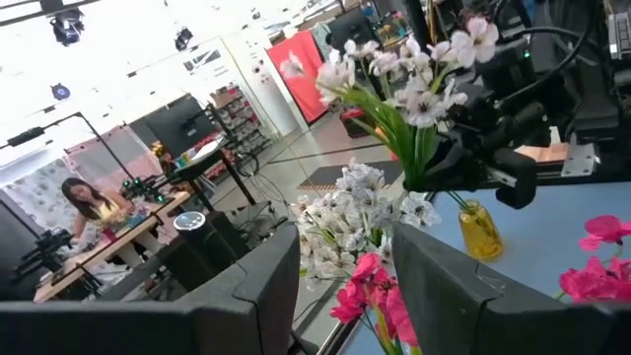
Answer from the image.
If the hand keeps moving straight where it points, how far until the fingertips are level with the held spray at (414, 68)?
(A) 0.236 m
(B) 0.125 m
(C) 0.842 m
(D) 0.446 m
A
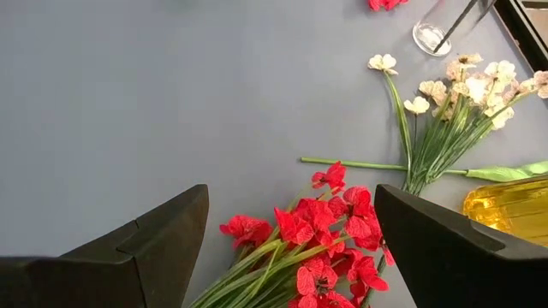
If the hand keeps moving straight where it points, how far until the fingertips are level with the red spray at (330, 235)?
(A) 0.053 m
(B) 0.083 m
A
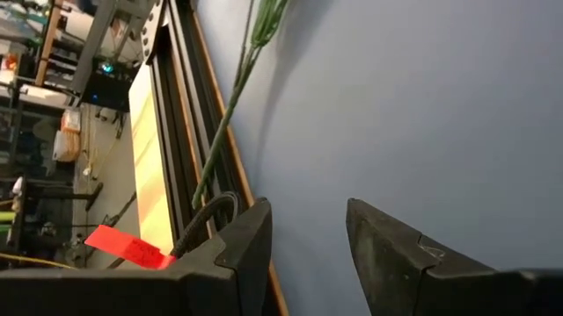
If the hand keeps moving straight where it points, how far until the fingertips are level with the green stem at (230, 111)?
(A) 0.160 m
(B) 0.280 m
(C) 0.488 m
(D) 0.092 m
D
